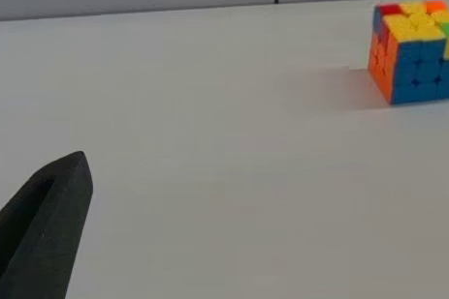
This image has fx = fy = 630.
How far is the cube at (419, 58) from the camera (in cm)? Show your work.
True size ≈ 7.7 cm
Edges: (414, 0), (424, 101)
Apparent size = √((424 − 414)² + (101 − 0)²) = 101 px
Distance from the camera = focal length × true size / apparent size = 630 × 7.7 / 101 = 48.0 cm
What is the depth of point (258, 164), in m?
0.431
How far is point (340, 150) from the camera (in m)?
0.442
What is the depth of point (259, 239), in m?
0.380
